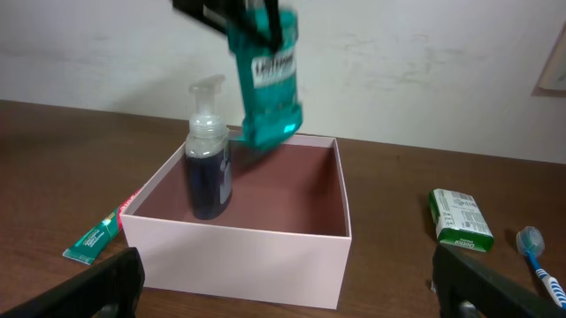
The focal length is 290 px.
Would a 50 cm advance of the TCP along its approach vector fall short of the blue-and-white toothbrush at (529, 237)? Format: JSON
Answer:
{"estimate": false}
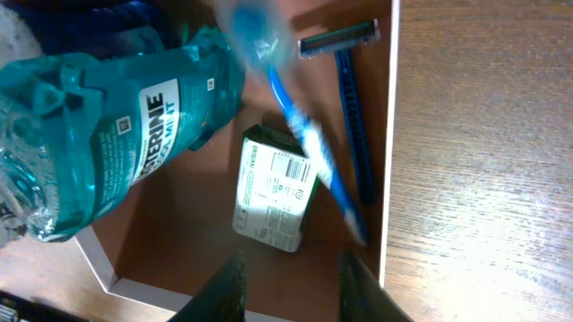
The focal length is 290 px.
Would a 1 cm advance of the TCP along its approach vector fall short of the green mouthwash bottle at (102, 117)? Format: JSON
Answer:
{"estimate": true}
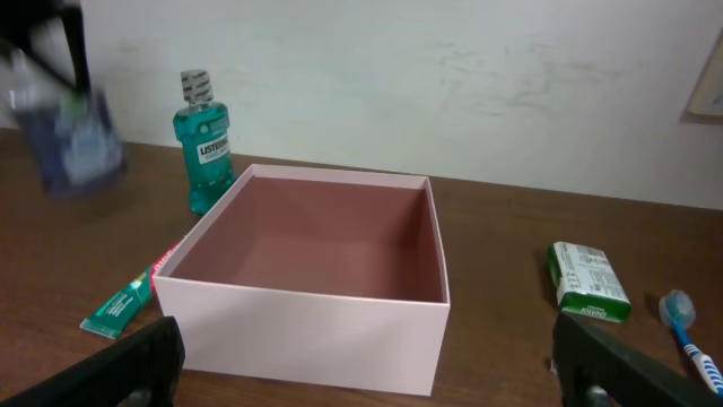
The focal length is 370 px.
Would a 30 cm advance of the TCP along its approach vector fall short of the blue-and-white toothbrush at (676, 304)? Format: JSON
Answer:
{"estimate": false}
